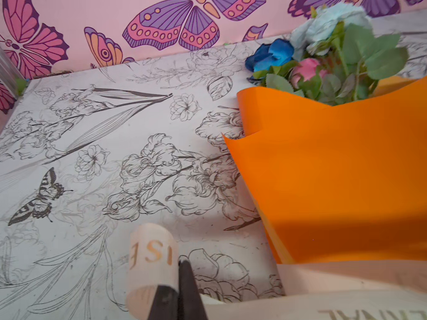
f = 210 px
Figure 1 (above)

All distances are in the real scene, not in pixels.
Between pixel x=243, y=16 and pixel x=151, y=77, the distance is 238 mm.
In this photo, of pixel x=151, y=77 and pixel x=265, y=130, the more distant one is pixel x=151, y=77.
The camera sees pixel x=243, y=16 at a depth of 467 mm.
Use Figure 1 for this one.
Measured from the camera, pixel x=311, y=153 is 264 mm away.
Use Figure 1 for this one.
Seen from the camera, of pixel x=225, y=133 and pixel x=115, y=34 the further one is pixel x=115, y=34.
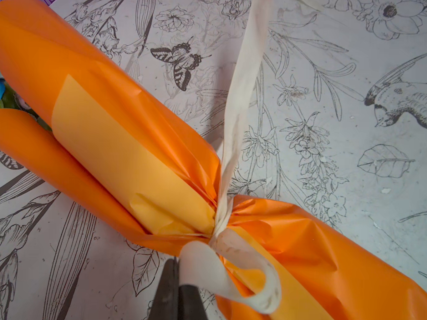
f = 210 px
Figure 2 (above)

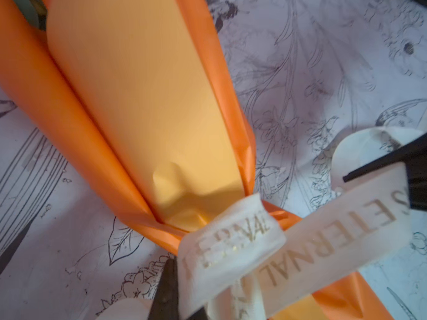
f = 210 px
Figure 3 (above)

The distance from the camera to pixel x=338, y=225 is 101 mm.
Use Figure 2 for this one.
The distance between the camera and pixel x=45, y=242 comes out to 197 mm.
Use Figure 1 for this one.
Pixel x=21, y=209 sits 261 mm from the camera.
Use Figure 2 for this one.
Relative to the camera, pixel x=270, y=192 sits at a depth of 224 mm.
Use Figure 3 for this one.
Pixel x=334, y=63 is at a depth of 277 mm.
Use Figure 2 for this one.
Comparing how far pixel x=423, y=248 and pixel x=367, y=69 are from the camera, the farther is pixel x=367, y=69.
